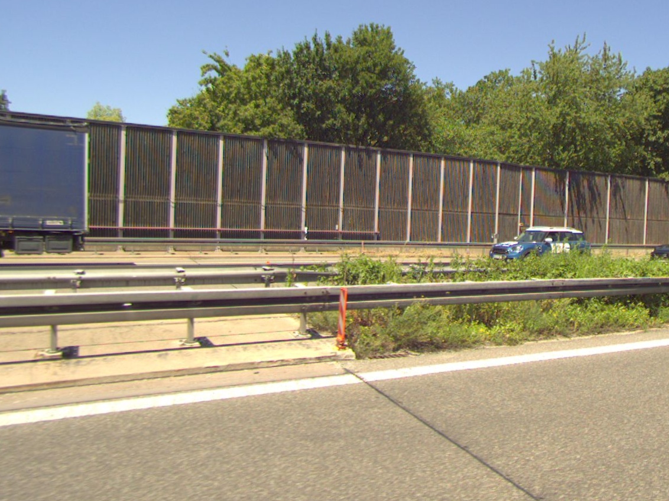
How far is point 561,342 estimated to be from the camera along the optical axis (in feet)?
24.5

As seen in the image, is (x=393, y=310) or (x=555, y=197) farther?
(x=555, y=197)

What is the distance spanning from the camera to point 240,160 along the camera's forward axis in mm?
27439

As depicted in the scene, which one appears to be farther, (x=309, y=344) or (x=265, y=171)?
(x=265, y=171)

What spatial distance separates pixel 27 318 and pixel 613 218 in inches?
1577

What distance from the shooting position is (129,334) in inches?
284

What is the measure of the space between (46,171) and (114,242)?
2.59 metres

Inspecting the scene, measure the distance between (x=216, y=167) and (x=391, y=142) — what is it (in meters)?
9.64

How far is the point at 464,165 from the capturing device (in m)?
32.4

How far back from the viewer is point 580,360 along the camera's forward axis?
6.46 metres

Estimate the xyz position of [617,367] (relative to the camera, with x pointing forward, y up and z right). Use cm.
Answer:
(610, -124, 310)

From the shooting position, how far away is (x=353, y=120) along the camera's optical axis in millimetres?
29779

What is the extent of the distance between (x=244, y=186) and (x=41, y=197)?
11.1 m

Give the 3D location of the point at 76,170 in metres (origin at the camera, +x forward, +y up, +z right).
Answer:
(17.67, 2.21, -7.32)

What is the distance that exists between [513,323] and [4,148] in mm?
14862

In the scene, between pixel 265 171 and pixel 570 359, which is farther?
pixel 265 171

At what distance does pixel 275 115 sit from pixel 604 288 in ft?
70.9

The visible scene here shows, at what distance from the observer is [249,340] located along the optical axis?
7062mm

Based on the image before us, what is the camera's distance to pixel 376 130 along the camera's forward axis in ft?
100

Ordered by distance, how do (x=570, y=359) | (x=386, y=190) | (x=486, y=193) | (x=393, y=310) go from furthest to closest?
(x=486, y=193)
(x=386, y=190)
(x=393, y=310)
(x=570, y=359)

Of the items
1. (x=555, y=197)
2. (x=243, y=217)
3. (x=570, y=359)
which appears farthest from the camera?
(x=555, y=197)

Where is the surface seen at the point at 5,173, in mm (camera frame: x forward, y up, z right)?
(17016, 2043, -8880)

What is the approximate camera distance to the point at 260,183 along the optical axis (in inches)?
1096
